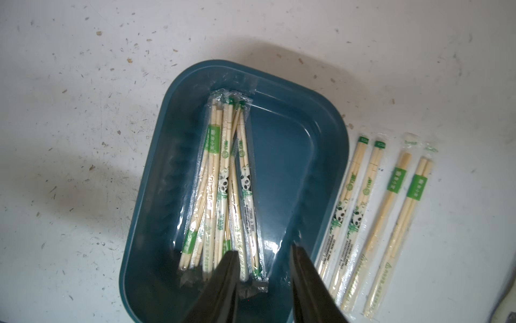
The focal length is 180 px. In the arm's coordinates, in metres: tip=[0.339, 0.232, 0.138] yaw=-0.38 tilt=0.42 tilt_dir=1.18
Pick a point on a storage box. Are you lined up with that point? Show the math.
Storage box: pixel (279, 168)
Spot straight below the gripper: (261, 198)
Offset right in the picture ≈ 0.021 m
Offset up in the picture ≈ 0.034 m
Picture right, in the arm's axes = (cos(yaw), sin(yaw)) = (cos(-0.38), sin(-0.38)) = (0.929, -0.371)
Picture up, in the arm's axes = (-sin(yaw), cos(yaw)) = (0.371, 0.929)
Move = offset right × picture right + offset up × picture up = 0.021 × (0.929, -0.371) + 0.034 × (0.371, 0.929) = (0.032, 0.024) m
Target = tip + move = (0.339, 0.232) + (0.032, 0.024) = (0.371, 0.256) m
Length of the move = √(0.032² + 0.024²) = 0.040 m
Lined up (within 0.02 m)? 0.040 ≥ 0.02, so no
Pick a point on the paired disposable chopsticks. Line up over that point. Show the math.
Paired disposable chopsticks: pixel (220, 181)
Spot straight below the gripper: (261, 198)
Offset right in the picture ≈ -0.048 m
Offset up in the picture ≈ 0.021 m
Picture right, in the arm's axes = (cos(yaw), sin(yaw)) = (cos(-0.38), sin(-0.38)) = (0.929, -0.371)
Picture up, in the arm's axes = (-sin(yaw), cos(yaw)) = (0.371, 0.929)
Move = offset right × picture right + offset up × picture up = -0.048 × (0.929, -0.371) + 0.021 × (0.371, 0.929) = (-0.037, 0.037) m
Target = tip + move = (0.339, 0.232) + (-0.037, 0.037) = (0.302, 0.269) m
Length of the move = √((-0.037)² + 0.037²) = 0.052 m
Already lined up (within 0.02 m)? 0.052 ≥ 0.02, so no
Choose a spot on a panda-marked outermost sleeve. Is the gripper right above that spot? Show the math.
Panda-marked outermost sleeve: pixel (246, 183)
Spot straight below the gripper: (261, 198)
Offset right in the picture ≈ -0.019 m
Offset up in the picture ≈ 0.018 m
Picture right, in the arm's axes = (cos(yaw), sin(yaw)) = (cos(-0.38), sin(-0.38)) = (0.929, -0.371)
Picture up, in the arm's axes = (-sin(yaw), cos(yaw)) = (0.371, 0.929)
Move = offset right × picture right + offset up × picture up = -0.019 × (0.929, -0.371) + 0.018 × (0.371, 0.929) = (-0.011, 0.024) m
Target = tip + move = (0.339, 0.232) + (-0.011, 0.024) = (0.328, 0.256) m
Length of the move = √((-0.011)² + 0.024²) = 0.026 m
Lined up (within 0.02 m)? 0.026 ≥ 0.02, so no
